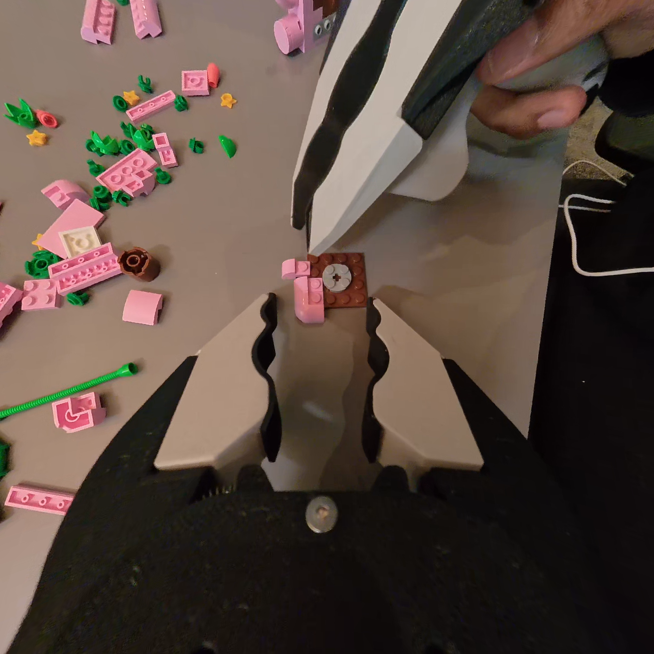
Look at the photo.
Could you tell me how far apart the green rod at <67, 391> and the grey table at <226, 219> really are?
120 mm.
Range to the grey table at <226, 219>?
163 mm.
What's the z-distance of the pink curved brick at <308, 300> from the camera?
147 mm.
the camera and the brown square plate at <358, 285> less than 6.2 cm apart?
No.
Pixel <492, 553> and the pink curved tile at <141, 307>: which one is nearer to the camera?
Pixel <492, 553>.
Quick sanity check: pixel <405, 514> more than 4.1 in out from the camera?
No.
